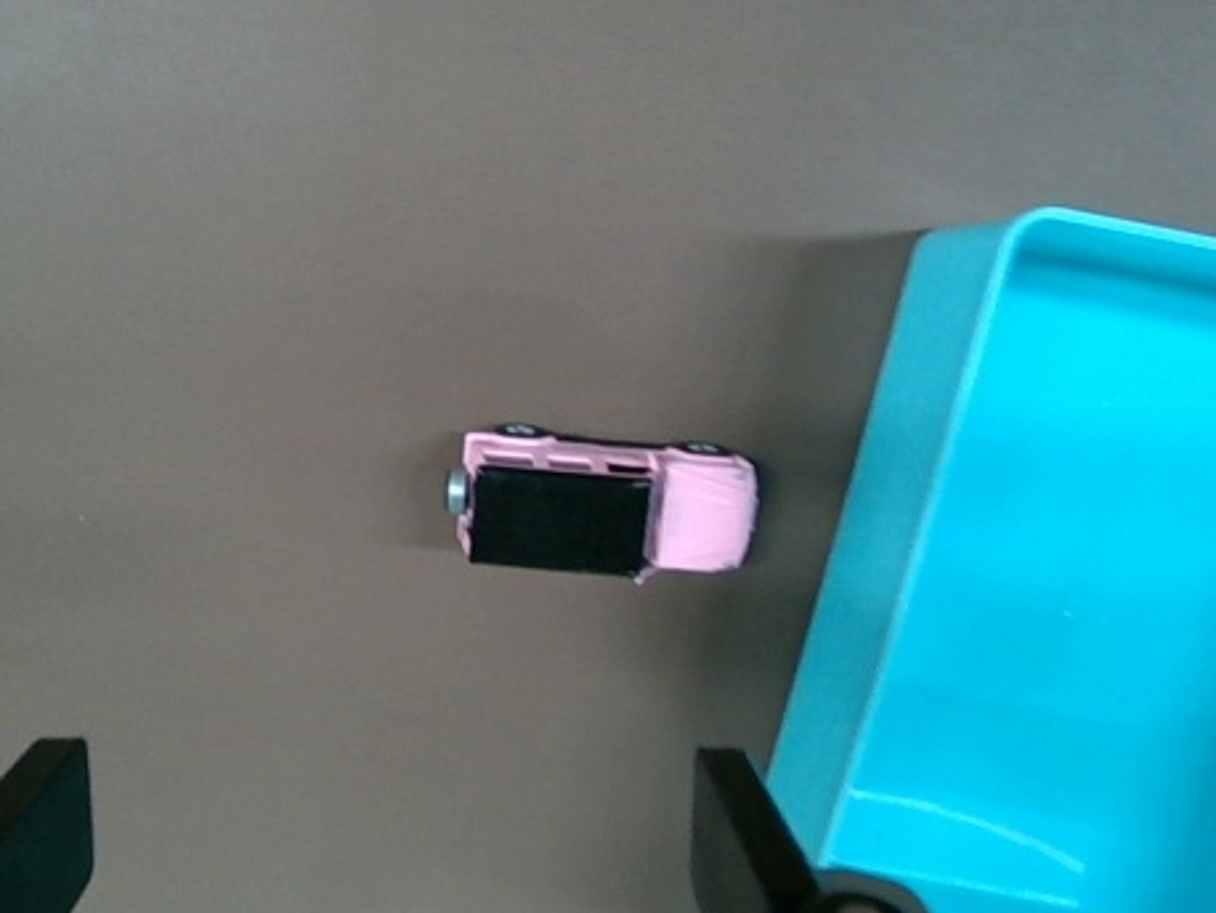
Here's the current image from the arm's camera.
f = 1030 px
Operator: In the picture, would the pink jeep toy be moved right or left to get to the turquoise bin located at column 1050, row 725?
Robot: Right
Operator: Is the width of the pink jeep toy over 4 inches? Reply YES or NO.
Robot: NO
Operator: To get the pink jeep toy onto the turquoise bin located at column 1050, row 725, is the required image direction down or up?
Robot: Down
